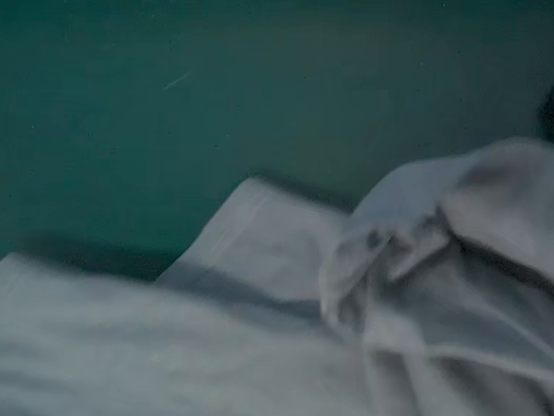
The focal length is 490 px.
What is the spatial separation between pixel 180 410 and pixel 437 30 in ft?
0.96

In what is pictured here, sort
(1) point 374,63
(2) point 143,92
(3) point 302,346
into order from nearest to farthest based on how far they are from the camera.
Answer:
(3) point 302,346
(1) point 374,63
(2) point 143,92

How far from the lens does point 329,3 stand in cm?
36.5

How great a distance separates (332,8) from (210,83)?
9.9cm

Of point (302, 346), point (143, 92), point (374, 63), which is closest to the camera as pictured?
point (302, 346)

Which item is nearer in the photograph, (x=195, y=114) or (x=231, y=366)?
(x=231, y=366)

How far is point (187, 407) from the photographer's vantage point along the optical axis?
31.8 cm

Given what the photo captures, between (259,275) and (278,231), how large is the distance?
3.0 cm

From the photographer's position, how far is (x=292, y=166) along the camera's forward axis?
1.123 ft

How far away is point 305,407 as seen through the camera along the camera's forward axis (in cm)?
29.9

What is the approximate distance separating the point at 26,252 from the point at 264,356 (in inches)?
6.96

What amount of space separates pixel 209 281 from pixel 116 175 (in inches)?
3.82

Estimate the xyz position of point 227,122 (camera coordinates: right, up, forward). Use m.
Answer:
(-0.030, 0.053, 0.362)

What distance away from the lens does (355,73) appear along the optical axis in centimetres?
34.7

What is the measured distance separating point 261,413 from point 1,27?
0.32m

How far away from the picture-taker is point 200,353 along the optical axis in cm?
32.5

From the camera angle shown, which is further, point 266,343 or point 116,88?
point 116,88

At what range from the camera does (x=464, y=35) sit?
335mm

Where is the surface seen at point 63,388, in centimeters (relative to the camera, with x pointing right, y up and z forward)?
(-13.3, -11.1, 34.3)

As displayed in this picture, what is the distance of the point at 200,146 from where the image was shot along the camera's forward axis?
36.3cm

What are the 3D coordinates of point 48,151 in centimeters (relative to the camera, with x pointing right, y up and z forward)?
(-15.0, 3.3, 39.0)

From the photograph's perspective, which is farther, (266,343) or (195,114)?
(195,114)

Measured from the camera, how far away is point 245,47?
1.224 ft
